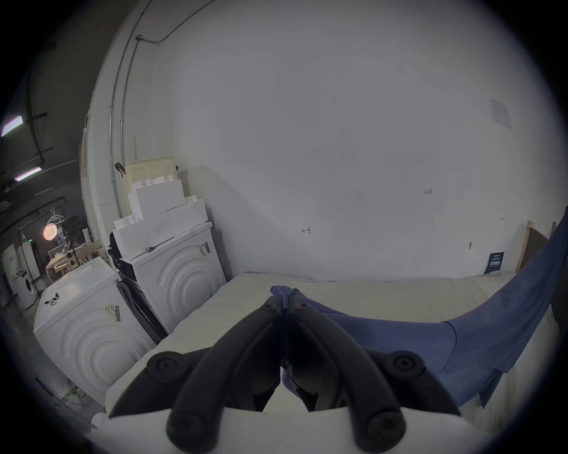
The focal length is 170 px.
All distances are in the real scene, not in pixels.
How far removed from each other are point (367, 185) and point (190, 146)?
121.6 centimetres

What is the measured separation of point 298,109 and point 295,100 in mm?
59

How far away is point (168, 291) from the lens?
69.8 cm

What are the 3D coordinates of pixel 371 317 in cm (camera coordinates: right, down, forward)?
(35.3, 36.4, 56.4)

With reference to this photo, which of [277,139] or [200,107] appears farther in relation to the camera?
[200,107]

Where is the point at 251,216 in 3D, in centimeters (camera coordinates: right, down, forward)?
(-20.1, -7.0, 102.3)

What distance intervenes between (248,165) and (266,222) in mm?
351

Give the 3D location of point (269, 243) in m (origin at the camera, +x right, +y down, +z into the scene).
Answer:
(-0.090, 0.098, 1.035)

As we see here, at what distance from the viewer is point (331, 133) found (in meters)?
0.70

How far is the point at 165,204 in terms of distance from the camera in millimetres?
760

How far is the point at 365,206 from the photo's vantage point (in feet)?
2.45

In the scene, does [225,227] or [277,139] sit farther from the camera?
[225,227]

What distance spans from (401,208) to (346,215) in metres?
0.28

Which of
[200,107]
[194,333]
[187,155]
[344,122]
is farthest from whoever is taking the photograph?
[187,155]

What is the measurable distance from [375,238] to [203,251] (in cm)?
98.3

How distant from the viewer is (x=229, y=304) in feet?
2.46

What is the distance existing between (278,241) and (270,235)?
0.06 meters

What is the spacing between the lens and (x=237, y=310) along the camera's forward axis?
70.8 cm

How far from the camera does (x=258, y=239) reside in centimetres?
105.7

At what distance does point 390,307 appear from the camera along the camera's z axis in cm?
58.1

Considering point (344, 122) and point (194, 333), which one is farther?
point (344, 122)

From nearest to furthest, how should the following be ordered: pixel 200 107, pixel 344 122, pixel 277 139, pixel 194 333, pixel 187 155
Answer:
1. pixel 194 333
2. pixel 344 122
3. pixel 277 139
4. pixel 200 107
5. pixel 187 155

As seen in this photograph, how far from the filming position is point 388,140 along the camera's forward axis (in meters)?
0.60
